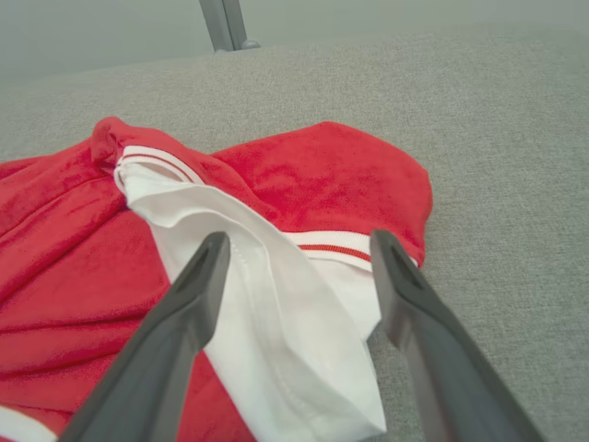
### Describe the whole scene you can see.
A crumpled red and white fabric item, which looks like a piece of clothing, lies on a grey, textured surface. Two dark gripper fingers reach in from the bottom of the view, over the fabric. Behind the surface is a plain pale background with a grey metal post at the top.

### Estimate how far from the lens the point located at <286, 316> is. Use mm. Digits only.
121

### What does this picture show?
It shows your two gripper fingers over a rumpled red and white piece of fabric, apparently a garment, on a grey surface.

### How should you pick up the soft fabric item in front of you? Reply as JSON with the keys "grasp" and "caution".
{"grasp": "Close both fingers on a raised fold of the fabric and lift slowly", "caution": "The fabric is limp and may unfold or drag as it is lifted"}

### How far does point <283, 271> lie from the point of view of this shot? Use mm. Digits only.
129

